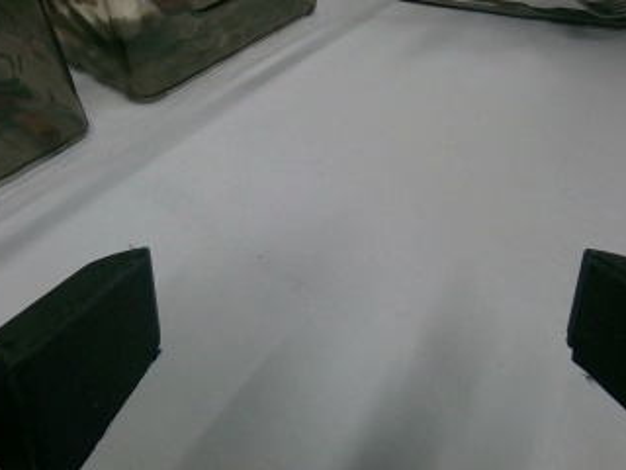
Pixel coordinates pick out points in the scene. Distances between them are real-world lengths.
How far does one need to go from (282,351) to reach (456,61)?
219mm

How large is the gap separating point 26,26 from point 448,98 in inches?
7.70

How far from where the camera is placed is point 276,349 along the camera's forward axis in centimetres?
13.6

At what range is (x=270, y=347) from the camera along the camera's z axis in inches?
5.36

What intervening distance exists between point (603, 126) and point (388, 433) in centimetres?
21.7

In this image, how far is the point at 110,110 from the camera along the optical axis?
20.2 cm

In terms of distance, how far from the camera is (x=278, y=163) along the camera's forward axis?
0.190m

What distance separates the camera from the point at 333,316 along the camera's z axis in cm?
14.5

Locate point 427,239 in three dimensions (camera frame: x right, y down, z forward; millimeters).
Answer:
(46, 2, 170)

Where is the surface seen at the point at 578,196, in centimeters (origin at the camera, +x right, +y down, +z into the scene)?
(12.5, -1.8, 19.5)

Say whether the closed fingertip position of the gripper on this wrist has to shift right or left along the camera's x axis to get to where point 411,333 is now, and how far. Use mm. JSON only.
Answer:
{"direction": "right", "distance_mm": 21}

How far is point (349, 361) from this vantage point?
0.136 metres

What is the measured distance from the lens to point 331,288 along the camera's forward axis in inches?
5.99

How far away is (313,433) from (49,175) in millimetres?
143

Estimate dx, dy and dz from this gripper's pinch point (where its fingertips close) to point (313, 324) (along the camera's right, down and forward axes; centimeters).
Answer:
(-1.2, 2.2, 3.0)

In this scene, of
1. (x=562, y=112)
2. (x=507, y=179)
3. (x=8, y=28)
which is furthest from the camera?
(x=562, y=112)

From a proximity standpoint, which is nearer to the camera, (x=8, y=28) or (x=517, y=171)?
(x=8, y=28)

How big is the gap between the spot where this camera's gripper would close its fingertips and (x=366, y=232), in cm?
5.8

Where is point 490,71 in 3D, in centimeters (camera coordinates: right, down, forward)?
(11.0, -10.2, 26.0)

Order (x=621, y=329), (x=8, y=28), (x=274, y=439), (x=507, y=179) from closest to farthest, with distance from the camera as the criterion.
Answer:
(x=621, y=329)
(x=274, y=439)
(x=8, y=28)
(x=507, y=179)

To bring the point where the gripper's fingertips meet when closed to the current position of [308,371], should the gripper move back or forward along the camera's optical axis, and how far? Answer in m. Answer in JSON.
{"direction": "forward", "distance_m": 0.019}

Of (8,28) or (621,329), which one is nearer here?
(621,329)

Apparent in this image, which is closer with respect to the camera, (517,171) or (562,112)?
(517,171)

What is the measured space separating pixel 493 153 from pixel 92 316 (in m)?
0.197

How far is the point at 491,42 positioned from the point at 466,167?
0.456ft

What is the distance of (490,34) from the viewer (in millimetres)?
292

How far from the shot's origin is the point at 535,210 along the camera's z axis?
18.7 cm
